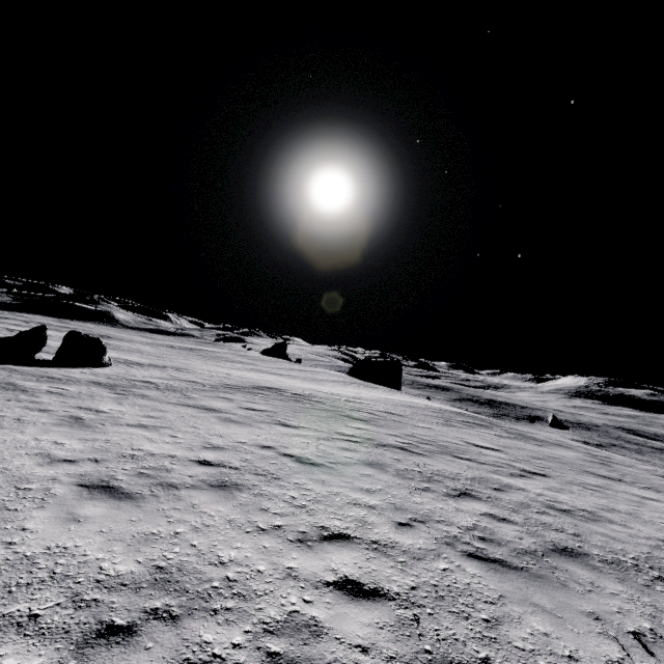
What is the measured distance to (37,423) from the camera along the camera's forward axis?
7.43m

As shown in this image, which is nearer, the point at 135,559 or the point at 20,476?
the point at 135,559

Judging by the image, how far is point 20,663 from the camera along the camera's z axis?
2.33 metres

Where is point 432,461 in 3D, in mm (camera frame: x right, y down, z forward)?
(2959, 3818, 9812)

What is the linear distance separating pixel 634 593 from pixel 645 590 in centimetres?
34

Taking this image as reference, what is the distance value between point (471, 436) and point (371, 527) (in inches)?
511

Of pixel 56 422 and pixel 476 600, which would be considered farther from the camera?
pixel 56 422

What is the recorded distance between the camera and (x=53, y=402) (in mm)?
9664

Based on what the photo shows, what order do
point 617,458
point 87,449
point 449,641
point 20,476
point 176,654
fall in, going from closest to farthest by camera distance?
point 176,654
point 449,641
point 20,476
point 87,449
point 617,458

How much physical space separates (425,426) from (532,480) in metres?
6.67

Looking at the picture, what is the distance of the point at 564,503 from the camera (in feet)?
26.8

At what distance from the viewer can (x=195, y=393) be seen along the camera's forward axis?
51.0ft

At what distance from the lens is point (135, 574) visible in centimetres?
335

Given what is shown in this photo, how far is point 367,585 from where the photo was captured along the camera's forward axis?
149 inches

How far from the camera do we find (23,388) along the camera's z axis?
35.5 ft

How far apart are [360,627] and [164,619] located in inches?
69.9

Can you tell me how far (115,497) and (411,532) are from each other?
4457mm

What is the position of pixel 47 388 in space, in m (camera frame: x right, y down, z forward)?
(-9.82, 1.95, 11.45)

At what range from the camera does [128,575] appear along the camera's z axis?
3.32 m

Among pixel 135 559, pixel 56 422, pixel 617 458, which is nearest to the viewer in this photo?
pixel 135 559

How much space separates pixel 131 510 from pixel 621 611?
6.48 meters

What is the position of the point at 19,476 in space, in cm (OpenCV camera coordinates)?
(-462, 214, 490)

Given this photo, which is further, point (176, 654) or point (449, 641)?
point (449, 641)
